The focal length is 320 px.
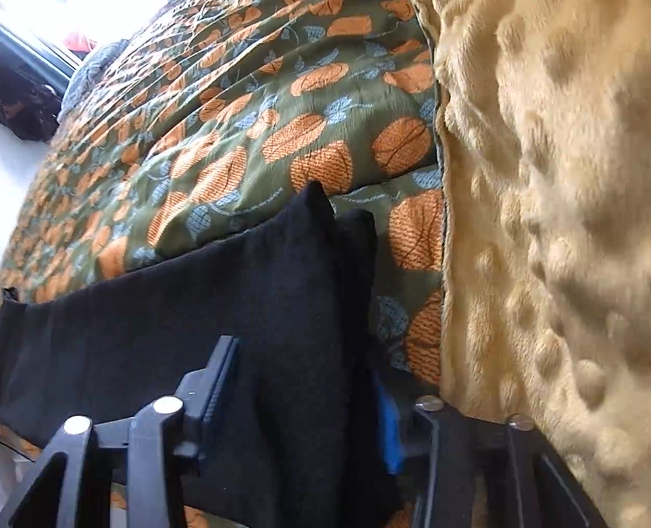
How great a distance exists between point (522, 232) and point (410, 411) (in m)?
0.061

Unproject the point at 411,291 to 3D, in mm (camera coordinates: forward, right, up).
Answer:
(116, 32, -10)

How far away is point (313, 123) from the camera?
18.4cm

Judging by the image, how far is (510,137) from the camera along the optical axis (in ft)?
0.250

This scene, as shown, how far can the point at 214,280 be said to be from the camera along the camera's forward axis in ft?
0.502

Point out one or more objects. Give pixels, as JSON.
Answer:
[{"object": "yellow dimpled blanket", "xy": [567, 195]}]

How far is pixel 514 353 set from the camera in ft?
0.276

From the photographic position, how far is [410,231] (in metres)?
0.126

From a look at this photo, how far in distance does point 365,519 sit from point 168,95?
475 millimetres

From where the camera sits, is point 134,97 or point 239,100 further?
point 134,97

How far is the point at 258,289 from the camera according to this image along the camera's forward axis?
135 mm

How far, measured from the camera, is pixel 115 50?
1084 mm

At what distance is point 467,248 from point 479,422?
0.195 ft

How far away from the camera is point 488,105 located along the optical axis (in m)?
0.076

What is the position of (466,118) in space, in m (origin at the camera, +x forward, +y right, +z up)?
(0.092, 0.049, 0.048)

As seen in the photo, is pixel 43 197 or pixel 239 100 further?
pixel 43 197

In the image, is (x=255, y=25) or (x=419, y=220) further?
(x=255, y=25)

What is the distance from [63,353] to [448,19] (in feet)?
1.176
